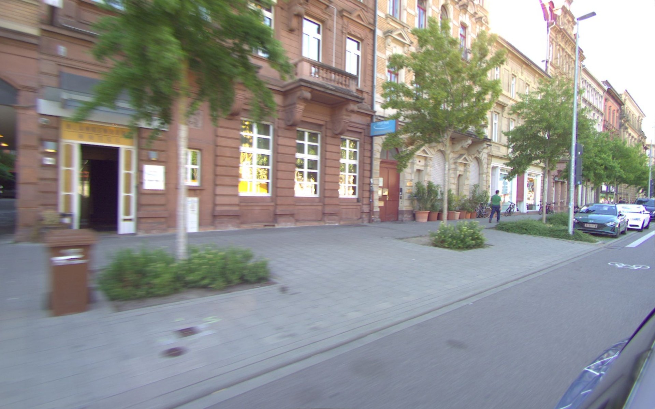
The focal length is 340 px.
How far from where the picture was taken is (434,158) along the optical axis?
19.6 m

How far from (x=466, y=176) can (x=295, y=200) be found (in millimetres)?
13230

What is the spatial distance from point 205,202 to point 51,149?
4.01 metres

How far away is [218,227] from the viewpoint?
1087cm

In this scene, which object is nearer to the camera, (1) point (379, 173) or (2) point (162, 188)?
(2) point (162, 188)

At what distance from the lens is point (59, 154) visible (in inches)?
332

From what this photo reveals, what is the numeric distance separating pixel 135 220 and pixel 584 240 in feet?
50.4

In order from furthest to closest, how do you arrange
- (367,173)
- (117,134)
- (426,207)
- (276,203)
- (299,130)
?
1. (426,207)
2. (367,173)
3. (299,130)
4. (276,203)
5. (117,134)

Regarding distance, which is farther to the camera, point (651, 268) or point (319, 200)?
point (319, 200)

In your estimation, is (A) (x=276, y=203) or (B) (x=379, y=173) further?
(B) (x=379, y=173)

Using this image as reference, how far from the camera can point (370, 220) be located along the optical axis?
50.9 ft

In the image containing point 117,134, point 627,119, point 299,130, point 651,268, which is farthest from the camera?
point 627,119

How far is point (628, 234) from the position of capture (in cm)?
1560

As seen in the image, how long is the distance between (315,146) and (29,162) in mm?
9308

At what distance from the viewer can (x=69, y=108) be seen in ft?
27.2

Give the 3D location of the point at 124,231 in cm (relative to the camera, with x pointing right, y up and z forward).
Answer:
(-560, -83, 955)

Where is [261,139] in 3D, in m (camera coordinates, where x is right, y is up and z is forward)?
(-2.32, 2.23, 12.79)

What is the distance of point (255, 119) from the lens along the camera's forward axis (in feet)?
20.8

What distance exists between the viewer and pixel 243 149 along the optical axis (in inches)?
464

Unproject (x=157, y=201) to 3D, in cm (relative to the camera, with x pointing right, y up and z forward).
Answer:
(-475, -2, 970)

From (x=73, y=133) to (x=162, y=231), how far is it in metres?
3.28

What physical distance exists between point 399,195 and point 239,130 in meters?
9.08

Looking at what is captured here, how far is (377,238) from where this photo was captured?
10569 millimetres
